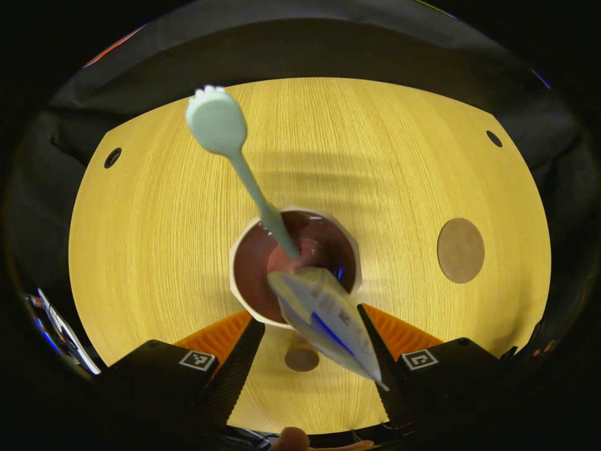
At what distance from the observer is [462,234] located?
0.785 ft

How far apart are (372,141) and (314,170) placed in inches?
4.49

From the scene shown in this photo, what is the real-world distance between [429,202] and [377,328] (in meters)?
0.239

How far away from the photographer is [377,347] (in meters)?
0.084

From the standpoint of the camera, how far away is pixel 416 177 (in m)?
0.261

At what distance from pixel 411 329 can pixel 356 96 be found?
41.9 centimetres

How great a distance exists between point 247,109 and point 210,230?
0.246m

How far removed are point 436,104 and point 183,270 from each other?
632 millimetres

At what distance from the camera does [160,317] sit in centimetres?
21.9

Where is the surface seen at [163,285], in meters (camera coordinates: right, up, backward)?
(-0.202, -0.097, -0.232)

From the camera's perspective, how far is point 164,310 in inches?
8.76

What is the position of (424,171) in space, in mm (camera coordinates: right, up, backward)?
(196, 100, -264)

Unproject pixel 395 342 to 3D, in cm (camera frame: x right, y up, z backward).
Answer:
(5.1, -7.2, -8.2)

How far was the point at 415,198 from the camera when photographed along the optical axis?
0.253 metres

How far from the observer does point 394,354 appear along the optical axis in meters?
0.071

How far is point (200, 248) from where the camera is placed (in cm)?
24.5

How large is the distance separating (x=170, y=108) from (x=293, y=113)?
0.311 metres

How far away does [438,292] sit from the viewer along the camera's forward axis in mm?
224
